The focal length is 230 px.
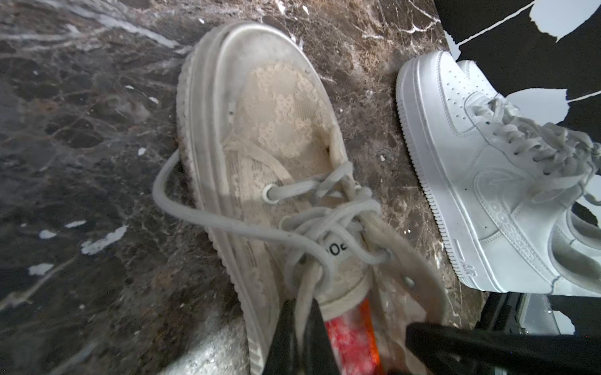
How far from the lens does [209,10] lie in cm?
15.6

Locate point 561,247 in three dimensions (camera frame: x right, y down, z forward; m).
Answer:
(0.245, 0.053, 0.221)

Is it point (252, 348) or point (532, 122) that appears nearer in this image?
point (252, 348)

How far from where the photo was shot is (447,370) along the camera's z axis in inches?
4.16

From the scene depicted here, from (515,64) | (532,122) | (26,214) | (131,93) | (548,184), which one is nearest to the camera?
(26,214)

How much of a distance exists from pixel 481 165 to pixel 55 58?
1.107ft

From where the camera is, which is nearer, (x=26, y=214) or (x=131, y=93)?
(x=26, y=214)

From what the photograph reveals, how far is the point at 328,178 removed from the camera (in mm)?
113

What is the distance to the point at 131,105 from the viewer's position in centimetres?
12.0

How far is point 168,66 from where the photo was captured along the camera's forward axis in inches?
5.28

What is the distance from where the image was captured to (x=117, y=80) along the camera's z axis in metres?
0.12

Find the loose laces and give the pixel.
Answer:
(222, 226)

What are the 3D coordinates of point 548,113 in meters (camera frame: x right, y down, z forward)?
(0.448, -0.126, 0.418)

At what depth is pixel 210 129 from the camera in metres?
0.10

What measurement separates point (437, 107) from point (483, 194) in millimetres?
98

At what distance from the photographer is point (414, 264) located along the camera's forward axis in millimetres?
103

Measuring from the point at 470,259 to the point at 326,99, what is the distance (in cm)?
25.8

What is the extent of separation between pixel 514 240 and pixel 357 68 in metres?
0.23
